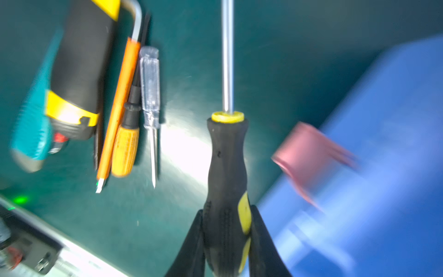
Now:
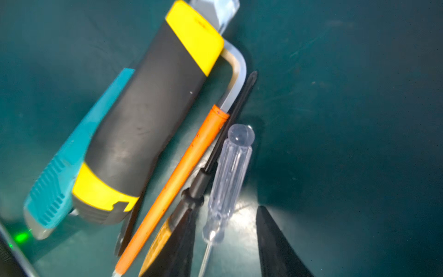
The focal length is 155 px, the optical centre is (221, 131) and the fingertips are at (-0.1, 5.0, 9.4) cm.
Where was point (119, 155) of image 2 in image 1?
[73, 81]
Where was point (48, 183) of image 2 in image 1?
[28, 124]
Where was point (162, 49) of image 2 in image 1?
[78, 7]
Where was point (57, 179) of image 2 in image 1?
[34, 120]
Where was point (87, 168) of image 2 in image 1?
[53, 93]
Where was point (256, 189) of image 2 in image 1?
[169, 89]
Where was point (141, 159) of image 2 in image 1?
[89, 81]
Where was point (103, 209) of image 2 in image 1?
[74, 124]
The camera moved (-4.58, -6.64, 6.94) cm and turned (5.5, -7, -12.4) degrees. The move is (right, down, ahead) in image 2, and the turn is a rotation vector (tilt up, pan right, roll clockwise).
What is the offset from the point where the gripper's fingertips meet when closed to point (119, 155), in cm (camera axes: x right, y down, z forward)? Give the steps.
Same point in image 1: (73, 81)
Lens distortion: small
With the camera's turn undone = (73, 81) rotated by (-5.5, 7, 12.4) degrees = (120, 76)
Parallax in y = 76 - 155 = -79 px
Pixels from centre = 76 - 131 = -55 px
Depth = (focal length × move down - pixels from centre × move ahead) / parallax = (155 × (-6.64) - (-55) × 6.94) / (-79) = (-1029.2 - (-381.7)) / (-79) = -647.5 / (-79) = 8.2 cm
Right of the camera = (x - centre x) × depth / focal length = (119 - 221) × 8.2 / 155 = -5.4 cm
Down from the camera = (y - centre y) × depth / focal length = (155 - 131) × 8.2 / 155 = 1.3 cm
Offset = (right, down, depth) - fingertips = (-5.4, 1.3, 8.2) - (-0.1, 5.0, 9.4) = (-5.3, -3.7, -1.2) cm
Between the fingers? no
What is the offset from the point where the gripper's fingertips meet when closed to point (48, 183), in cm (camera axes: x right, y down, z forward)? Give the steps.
Same point in image 1: (28, 124)
Lens distortion: small
With the camera's turn undone = (28, 124) rotated by (-5.5, 7, 12.4) degrees = (75, 105)
Parallax in y = 105 - 183 = -78 px
Pixels from centre = 105 - 131 = -26 px
Depth = (focal length × move down - pixels from centre × move ahead) / parallax = (155 × (-6.64) - (-26) × 6.94) / (-78) = (-1029.2 - (-180.44)) / (-78) = -848.76 / (-78) = 10.9 cm
Right of the camera ≈ -12.2 cm
Down from the camera ≈ 3.5 cm
Offset = (right, down, depth) - fingertips = (-12.2, 3.5, 10.9) - (-0.1, 5.0, 9.4) = (-12.1, -1.5, 1.5) cm
Between the fingers? no
